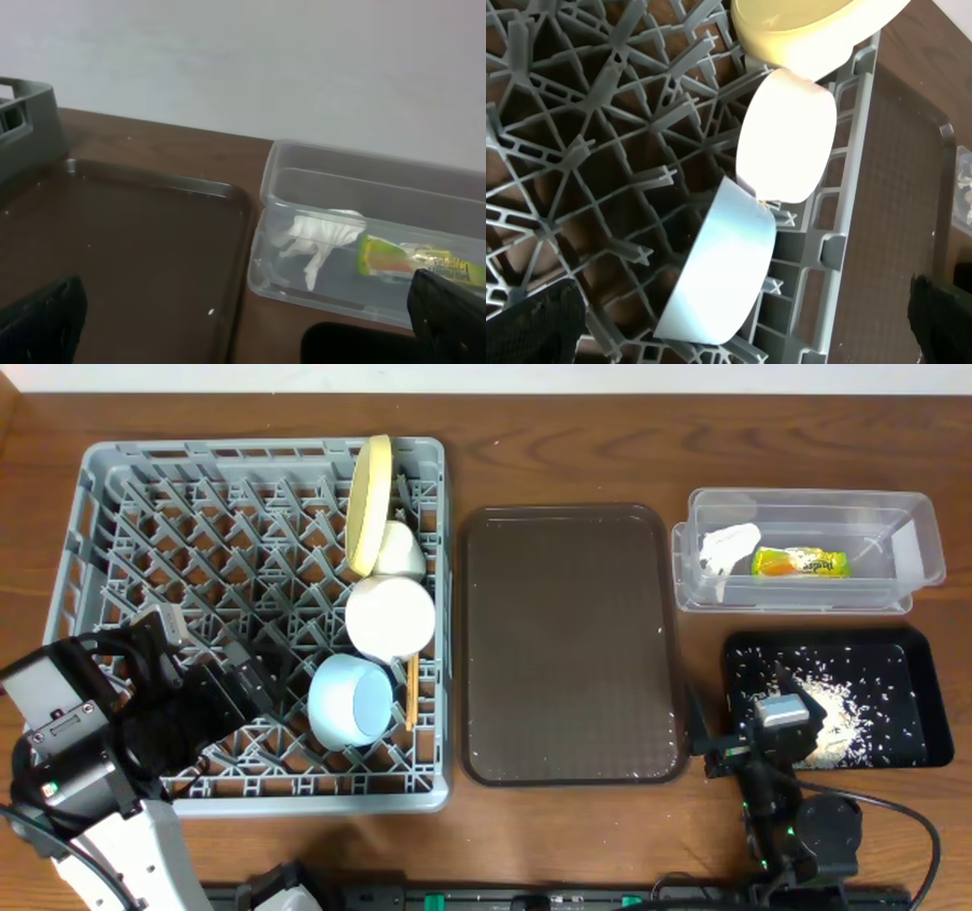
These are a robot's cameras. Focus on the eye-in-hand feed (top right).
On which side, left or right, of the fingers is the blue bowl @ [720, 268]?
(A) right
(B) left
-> B
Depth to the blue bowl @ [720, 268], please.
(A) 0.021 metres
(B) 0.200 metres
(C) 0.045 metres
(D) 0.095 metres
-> B
